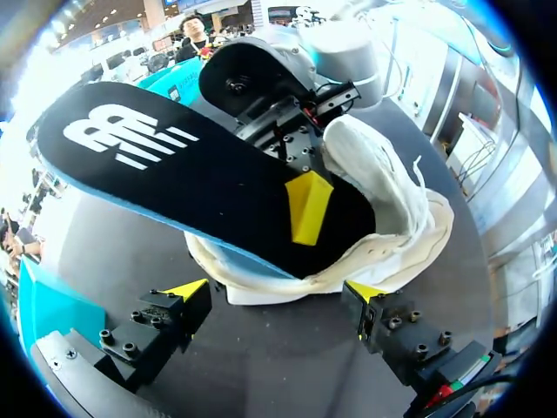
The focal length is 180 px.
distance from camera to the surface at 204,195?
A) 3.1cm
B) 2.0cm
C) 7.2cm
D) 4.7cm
C
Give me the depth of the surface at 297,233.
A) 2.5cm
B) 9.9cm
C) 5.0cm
B
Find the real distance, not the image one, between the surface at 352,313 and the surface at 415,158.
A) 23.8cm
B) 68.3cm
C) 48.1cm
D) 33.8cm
D
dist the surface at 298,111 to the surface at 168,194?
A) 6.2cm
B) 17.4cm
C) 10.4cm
C
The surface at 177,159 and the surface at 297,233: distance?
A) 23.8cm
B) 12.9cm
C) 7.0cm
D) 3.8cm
C
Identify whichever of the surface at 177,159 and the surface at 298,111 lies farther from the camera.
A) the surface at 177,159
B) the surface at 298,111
B
